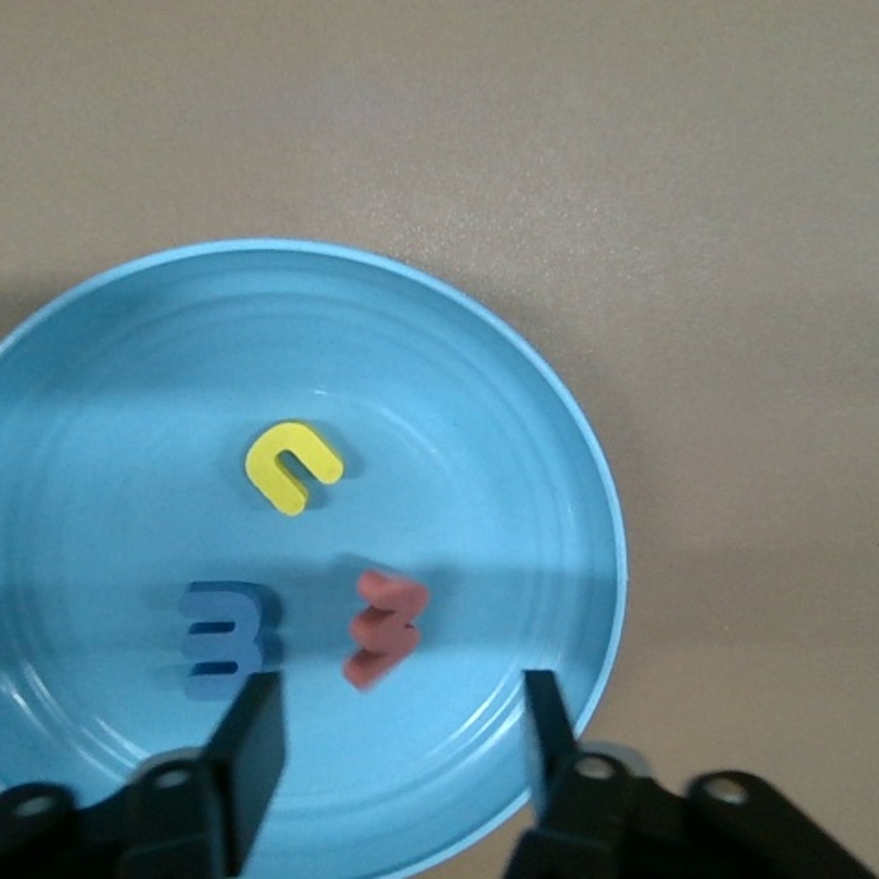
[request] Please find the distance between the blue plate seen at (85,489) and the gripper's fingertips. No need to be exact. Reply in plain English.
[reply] roughly 4 in
